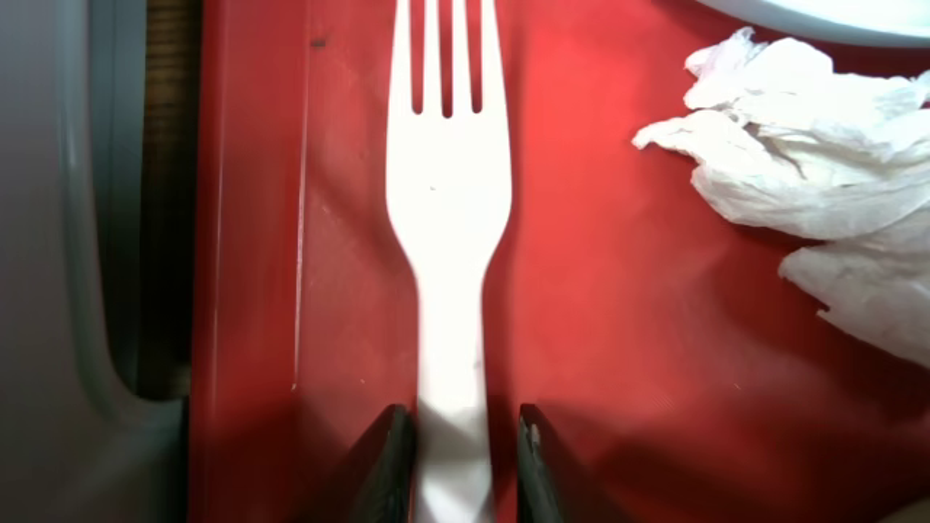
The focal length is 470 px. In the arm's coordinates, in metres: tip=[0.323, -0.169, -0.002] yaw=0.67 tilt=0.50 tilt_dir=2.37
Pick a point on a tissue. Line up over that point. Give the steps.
Tissue: at (805, 137)
Going straight down, the gripper lands at: (461, 429)
Error right in the image ~ 0.058 m
Error up in the image ~ 0.054 m
Image right, in the arm's axes = (cos(yaw), sin(yaw)) = (cos(0.67), sin(0.67)) = (0.784, 0.621)
Image up, in the arm's axes = (-sin(yaw), cos(yaw)) = (-0.621, 0.784)
Move = error right * image right + error up * image up = 0.058 * (0.784, 0.621) + 0.054 * (-0.621, 0.784) = (0.012, 0.078) m
Goal = tip + move = (0.323, -0.169) + (0.012, 0.078) = (0.335, -0.091) m
Length of the move = sqrt(0.012**2 + 0.078**2) = 0.079 m
Lined up already (within 0.02 m)? 0.079 >= 0.02, so no
